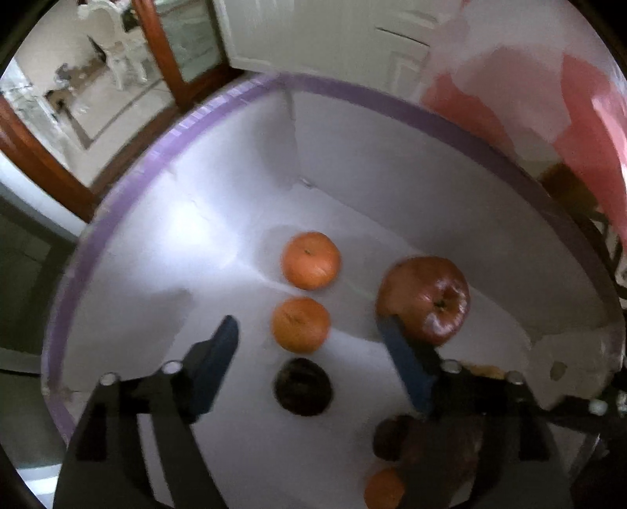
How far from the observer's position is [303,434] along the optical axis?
150 mm

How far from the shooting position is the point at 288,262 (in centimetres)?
16.9

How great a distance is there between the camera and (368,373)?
16.5 cm

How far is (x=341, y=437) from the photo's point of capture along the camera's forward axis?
0.148 m

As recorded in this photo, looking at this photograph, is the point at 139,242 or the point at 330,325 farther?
the point at 330,325

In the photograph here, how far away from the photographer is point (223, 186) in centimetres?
15.1

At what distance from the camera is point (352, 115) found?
12.7cm

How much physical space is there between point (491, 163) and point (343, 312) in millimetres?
144

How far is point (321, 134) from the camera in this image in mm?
155

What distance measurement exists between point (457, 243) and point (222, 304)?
193 mm

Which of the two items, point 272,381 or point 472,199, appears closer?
point 472,199

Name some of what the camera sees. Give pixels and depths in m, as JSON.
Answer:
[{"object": "red apple", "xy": [425, 300], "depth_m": 0.132}, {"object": "dark round fruit", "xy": [303, 386], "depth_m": 0.140}]

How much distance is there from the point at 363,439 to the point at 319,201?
8.11 inches

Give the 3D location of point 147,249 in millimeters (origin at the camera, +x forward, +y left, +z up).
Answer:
(120, 99, 5)

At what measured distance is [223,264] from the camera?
0.635 ft

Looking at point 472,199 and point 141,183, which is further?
point 472,199

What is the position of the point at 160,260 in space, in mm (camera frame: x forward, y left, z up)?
(133, 98, -2)

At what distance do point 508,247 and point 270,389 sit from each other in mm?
202
